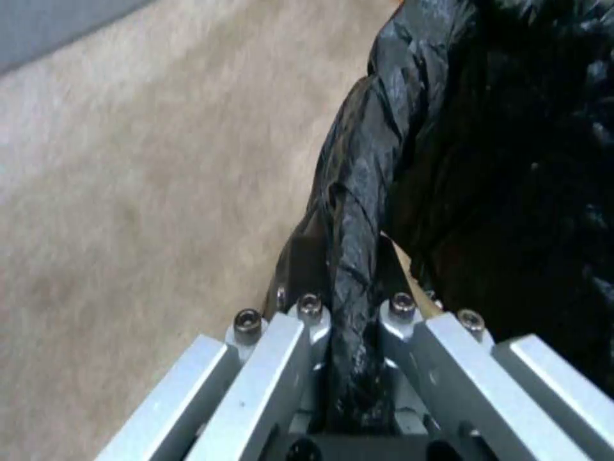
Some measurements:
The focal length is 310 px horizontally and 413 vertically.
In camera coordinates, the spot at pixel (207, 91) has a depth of 464 mm.
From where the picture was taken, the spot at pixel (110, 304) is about 343 mm away.
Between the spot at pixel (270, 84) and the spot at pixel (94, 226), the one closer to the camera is the spot at pixel (94, 226).
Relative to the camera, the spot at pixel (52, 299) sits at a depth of 326 mm.
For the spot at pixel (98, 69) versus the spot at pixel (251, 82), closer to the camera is the spot at pixel (98, 69).
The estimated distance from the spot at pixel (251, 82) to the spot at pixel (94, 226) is 272 mm.
